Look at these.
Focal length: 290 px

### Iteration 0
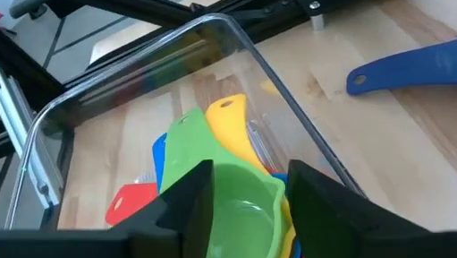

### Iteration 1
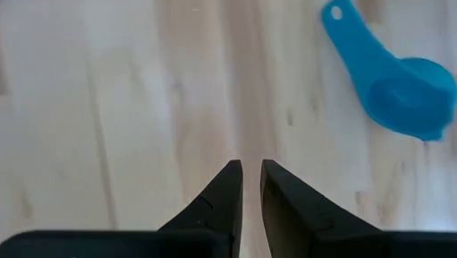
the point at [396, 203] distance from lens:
28 centimeters
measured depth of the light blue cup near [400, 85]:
23 centimeters
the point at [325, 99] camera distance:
25 centimeters
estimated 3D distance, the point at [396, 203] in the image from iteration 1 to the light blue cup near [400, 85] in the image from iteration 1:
12 centimeters
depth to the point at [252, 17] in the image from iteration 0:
31 centimeters
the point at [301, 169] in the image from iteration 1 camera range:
24 centimeters
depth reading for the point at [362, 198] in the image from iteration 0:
8 centimeters
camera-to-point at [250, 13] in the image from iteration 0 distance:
32 centimeters
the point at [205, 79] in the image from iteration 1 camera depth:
20 centimeters
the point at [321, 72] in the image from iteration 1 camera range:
24 centimeters
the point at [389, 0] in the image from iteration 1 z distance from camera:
27 centimeters
